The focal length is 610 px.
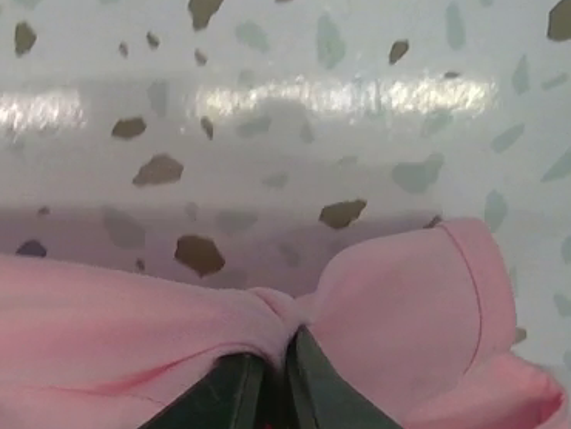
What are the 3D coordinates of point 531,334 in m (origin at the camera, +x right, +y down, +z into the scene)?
(0.108, 0.052, 0.262)

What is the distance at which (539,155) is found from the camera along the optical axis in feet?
0.83

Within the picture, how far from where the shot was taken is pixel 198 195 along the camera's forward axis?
9.89 inches

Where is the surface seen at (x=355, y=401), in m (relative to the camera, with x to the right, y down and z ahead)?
(0.011, 0.030, 0.094)

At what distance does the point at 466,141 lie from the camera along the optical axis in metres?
0.25

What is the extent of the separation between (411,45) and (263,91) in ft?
0.20

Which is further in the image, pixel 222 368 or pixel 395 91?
pixel 395 91

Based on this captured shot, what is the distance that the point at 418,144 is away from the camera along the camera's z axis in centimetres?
25.0

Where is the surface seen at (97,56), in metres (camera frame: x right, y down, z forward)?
(-0.074, -0.062, 0.243)

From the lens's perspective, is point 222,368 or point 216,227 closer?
point 222,368

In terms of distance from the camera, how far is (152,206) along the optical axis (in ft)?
0.82

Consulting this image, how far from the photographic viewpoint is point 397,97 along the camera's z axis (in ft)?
0.81

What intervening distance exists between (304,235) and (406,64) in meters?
0.08

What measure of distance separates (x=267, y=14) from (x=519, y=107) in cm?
10.7

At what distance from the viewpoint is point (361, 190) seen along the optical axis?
253 millimetres

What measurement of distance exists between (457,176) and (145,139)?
128mm

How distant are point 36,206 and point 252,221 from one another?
8.9 cm

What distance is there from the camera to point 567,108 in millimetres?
250

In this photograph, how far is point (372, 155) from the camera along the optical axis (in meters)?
0.25

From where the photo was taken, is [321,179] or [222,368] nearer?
[222,368]

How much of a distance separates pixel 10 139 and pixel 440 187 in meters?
0.18
